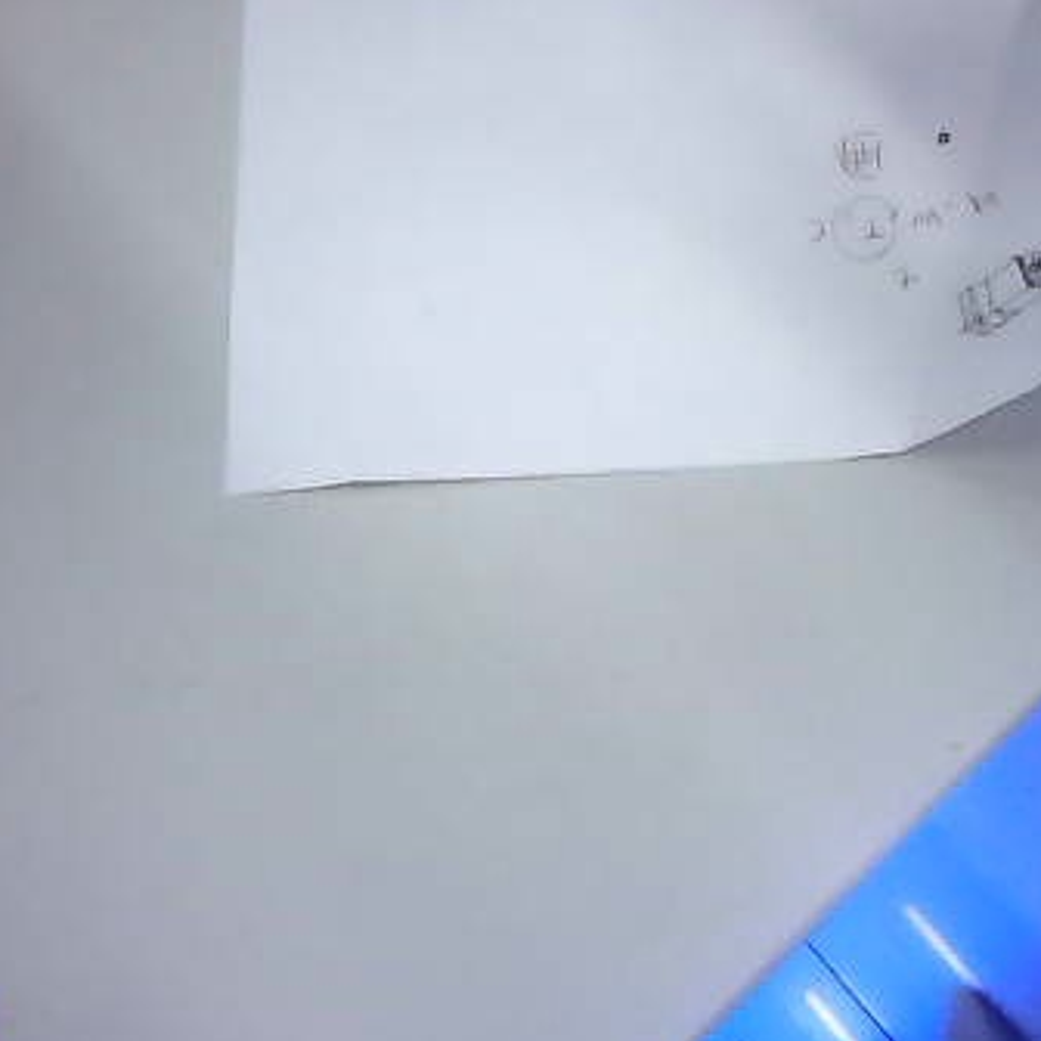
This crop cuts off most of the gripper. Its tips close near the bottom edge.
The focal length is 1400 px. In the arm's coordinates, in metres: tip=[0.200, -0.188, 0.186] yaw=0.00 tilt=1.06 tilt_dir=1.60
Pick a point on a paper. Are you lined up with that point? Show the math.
Paper: pixel (593, 103)
Spot straight below the gripper: below the picture
Error right in the picture ≈ 0.000 m
Error up in the picture ≈ 0.236 m
Picture right, in the arm's axes = (cos(yaw), sin(yaw)) = (cos(0.00), sin(0.00)) = (1.000, 0.000)
Picture up, in the arm's axes = (-sin(yaw), cos(yaw)) = (0.000, 1.000)
Move = error right × picture right + error up × picture up = 0.000 × (1.000, 0.000) + 0.236 × (0.000, 1.000) = (0.000, 0.236) m
Goal = tip + move = (0.200, -0.188) + (0.000, 0.236) = (0.200, 0.048) m
Distance to move = √(0.000² + 0.236²) = 0.236 m
Lined up (within 0.02 m)? 0.236 ≥ 0.02, so no
